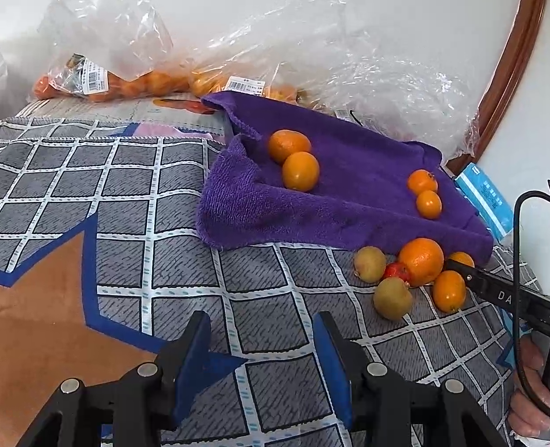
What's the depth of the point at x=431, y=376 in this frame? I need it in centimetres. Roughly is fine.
13 centimetres
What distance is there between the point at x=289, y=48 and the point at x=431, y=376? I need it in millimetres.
440 millimetres
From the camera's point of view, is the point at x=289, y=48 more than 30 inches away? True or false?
false
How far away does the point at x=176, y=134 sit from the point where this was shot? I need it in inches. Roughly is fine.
10 inches
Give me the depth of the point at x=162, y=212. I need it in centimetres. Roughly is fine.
16 centimetres
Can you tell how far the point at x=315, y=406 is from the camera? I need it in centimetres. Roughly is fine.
10 centimetres
